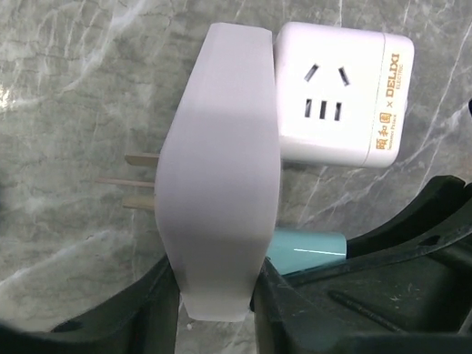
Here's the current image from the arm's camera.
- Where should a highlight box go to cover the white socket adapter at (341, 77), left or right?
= right
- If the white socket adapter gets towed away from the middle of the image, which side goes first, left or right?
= right
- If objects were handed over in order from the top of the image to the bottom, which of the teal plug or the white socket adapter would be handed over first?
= the white socket adapter
